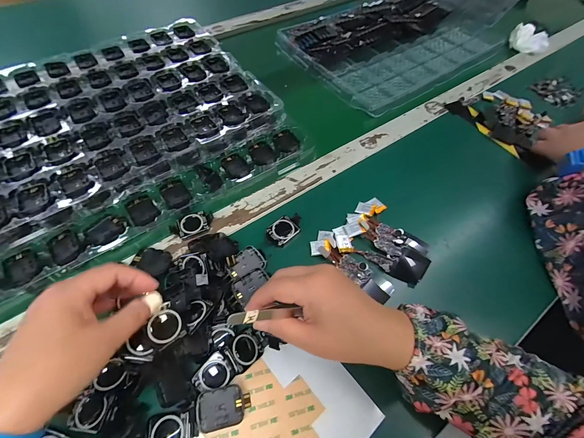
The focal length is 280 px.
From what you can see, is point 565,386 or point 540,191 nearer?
point 565,386

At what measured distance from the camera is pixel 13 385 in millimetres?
160

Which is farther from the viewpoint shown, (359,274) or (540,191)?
(540,191)

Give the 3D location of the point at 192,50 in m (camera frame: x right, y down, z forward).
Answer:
(-0.189, -0.318, 0.534)

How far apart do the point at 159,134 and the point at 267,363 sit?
13.52 inches

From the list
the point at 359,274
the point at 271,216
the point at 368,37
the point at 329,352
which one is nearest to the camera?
the point at 329,352

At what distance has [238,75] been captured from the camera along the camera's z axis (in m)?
0.50

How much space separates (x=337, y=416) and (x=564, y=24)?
46.40 inches

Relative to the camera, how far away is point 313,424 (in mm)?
272

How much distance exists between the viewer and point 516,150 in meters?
0.49

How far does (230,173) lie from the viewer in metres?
0.41

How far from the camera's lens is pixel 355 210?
40.0 cm

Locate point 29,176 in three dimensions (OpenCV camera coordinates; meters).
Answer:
(-0.342, -0.055, 0.369)

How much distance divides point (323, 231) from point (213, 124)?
0.769 feet

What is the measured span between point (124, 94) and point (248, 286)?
0.38 meters

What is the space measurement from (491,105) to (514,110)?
1.82 inches

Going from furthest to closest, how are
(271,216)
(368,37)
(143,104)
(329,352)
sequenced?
(368,37)
(143,104)
(271,216)
(329,352)

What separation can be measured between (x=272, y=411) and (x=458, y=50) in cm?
79.6

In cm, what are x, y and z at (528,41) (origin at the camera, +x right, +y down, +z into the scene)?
(55.9, -42.0, 66.9)

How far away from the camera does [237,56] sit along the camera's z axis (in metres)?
0.65

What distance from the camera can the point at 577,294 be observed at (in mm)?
337

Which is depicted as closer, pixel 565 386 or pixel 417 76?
pixel 565 386

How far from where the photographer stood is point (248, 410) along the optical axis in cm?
27.5
